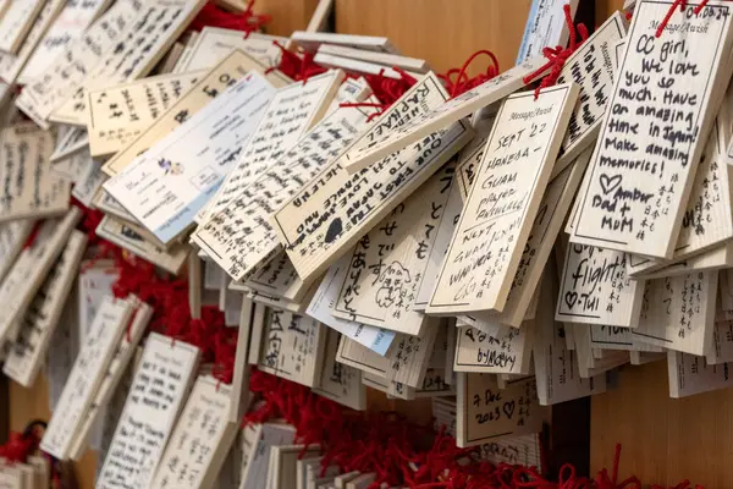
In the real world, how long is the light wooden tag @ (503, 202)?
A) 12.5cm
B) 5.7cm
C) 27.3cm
A)
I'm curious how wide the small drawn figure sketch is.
1.6cm
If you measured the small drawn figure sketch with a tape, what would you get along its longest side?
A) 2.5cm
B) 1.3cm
A)
